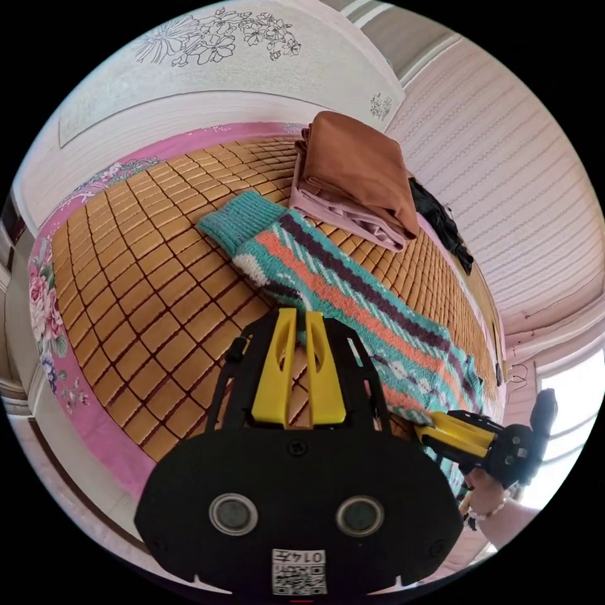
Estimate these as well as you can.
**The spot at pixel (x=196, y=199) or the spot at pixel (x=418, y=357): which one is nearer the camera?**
The spot at pixel (x=196, y=199).

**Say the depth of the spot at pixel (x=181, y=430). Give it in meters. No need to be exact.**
0.11 m.

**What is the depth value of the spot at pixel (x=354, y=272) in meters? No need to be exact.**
0.24 m.

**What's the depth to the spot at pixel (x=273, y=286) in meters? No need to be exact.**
0.17 m.

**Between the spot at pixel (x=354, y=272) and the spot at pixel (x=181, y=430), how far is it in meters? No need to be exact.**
0.27 m.

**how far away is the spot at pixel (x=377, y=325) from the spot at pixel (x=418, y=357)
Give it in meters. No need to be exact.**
0.10 m.

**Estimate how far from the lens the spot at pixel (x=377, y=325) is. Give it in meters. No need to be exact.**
0.23 m.

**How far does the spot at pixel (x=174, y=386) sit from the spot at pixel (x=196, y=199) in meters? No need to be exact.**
0.23 m.

